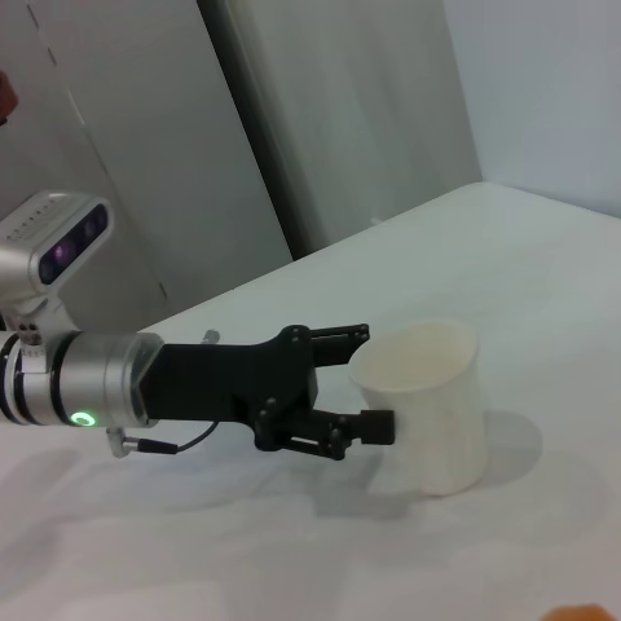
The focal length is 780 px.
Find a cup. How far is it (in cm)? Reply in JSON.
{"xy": [417, 371], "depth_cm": 45.8}
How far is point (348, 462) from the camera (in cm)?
50.3
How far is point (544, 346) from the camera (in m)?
0.562
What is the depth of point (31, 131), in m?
1.960
